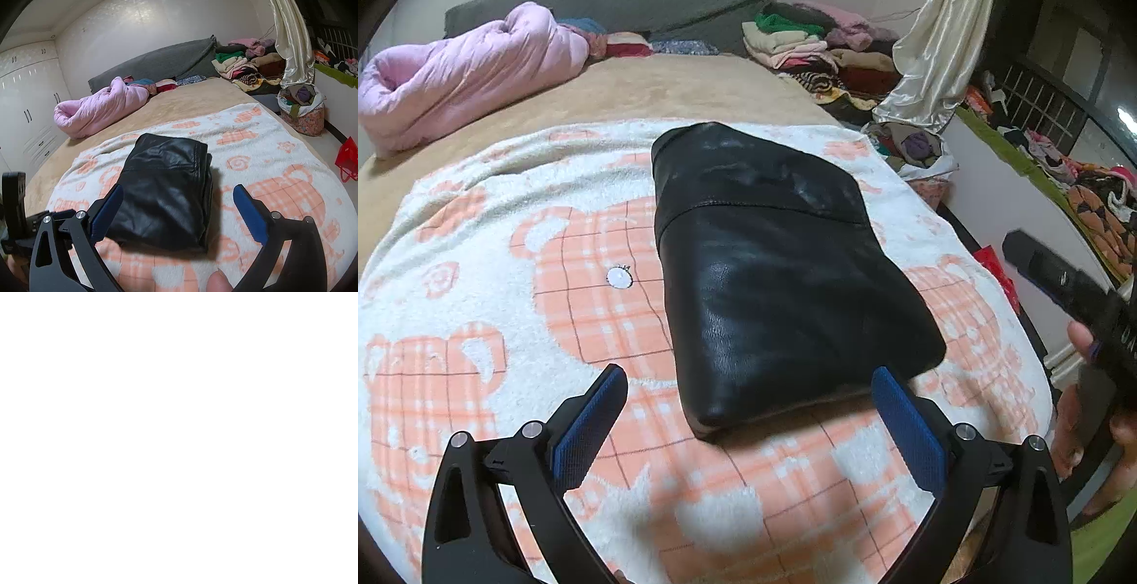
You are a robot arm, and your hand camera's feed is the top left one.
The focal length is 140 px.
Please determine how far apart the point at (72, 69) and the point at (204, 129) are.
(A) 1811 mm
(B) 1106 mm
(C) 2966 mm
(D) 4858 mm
C
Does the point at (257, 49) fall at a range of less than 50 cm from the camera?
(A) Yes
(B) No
B
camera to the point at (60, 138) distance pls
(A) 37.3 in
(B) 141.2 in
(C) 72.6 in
C
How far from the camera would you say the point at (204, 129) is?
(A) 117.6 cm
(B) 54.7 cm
B
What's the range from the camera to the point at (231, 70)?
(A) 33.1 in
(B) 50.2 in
B
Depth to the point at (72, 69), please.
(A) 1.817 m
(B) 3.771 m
A
